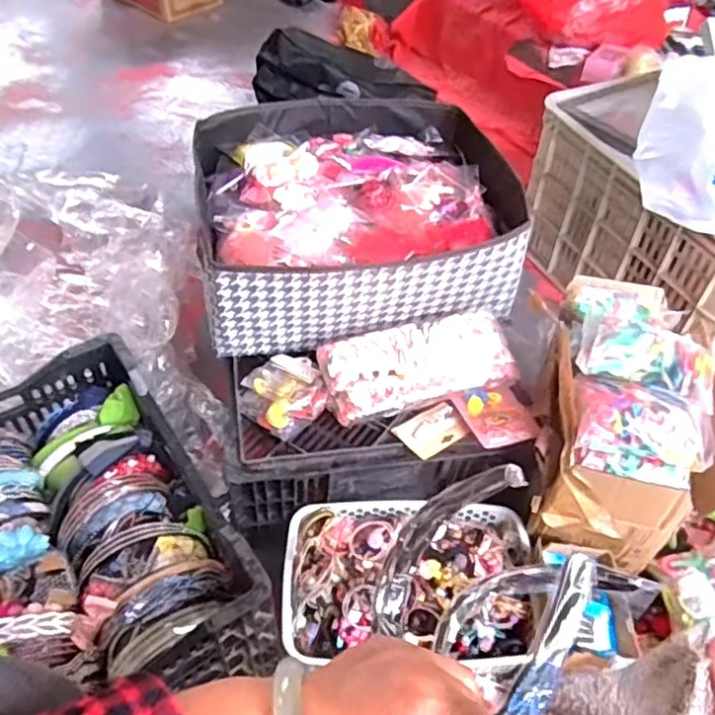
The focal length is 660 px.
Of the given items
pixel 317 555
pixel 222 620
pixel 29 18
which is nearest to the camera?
pixel 222 620

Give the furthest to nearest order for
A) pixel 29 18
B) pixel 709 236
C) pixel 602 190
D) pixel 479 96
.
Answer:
pixel 29 18 → pixel 479 96 → pixel 602 190 → pixel 709 236

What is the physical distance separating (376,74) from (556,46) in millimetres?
426

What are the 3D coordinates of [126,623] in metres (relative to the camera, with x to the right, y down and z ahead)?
(-0.228, 0.264, 0.652)

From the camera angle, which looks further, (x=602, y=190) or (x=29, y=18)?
(x=29, y=18)

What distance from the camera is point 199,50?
185.7cm

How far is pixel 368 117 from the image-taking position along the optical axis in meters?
1.023

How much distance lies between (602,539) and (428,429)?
0.238 metres

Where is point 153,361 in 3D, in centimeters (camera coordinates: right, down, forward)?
(-31.8, 0.7, 102.6)

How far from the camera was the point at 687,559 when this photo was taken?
83.6cm

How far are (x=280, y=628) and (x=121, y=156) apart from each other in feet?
3.966

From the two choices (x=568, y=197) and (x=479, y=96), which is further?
(x=479, y=96)

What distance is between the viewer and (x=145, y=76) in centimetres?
181.7

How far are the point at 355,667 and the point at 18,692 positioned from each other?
181 millimetres

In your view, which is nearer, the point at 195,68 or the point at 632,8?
the point at 632,8

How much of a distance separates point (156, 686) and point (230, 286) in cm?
50.3

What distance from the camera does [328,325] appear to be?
824 millimetres

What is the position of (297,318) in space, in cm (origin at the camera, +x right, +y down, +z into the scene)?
(-7.3, -4.8, 80.7)

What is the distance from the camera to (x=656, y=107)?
0.898 meters

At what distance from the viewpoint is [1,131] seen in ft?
5.210

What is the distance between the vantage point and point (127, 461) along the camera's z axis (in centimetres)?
76.3

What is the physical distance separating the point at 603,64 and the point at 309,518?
124.9cm

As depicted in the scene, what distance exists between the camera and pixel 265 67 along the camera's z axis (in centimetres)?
152.2
